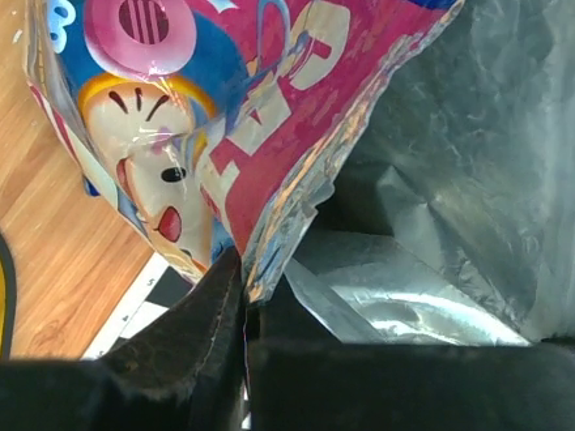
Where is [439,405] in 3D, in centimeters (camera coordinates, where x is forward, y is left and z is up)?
(3.2, -0.9, -1.1)

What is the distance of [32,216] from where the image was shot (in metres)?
0.371

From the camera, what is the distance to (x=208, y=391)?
2.66 inches

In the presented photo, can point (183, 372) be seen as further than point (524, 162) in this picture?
No

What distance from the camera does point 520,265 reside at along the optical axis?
20.5 centimetres

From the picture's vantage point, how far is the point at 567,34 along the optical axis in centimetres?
16.3

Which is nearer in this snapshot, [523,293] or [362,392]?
[362,392]

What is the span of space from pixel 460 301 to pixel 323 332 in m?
0.134

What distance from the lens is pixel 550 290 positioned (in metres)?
0.195

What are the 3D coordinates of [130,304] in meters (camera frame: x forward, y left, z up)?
(0.456, 0.129, -0.073)

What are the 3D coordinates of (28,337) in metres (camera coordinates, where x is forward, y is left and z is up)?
(0.415, 0.194, -0.091)

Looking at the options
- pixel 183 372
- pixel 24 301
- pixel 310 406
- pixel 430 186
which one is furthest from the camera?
pixel 24 301

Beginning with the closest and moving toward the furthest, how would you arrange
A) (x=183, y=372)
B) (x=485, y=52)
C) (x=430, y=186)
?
(x=183, y=372) < (x=485, y=52) < (x=430, y=186)

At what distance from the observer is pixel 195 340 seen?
0.088 m

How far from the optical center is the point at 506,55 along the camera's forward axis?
7.10 inches

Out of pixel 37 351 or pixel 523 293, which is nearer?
pixel 523 293

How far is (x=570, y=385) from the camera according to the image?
1.34 inches

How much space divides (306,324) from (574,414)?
0.214ft

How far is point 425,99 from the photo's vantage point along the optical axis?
21.5cm

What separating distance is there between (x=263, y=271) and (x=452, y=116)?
0.120 m

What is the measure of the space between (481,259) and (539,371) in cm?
19.4

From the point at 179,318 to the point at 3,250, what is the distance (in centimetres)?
31.8

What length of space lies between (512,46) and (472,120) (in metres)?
0.033
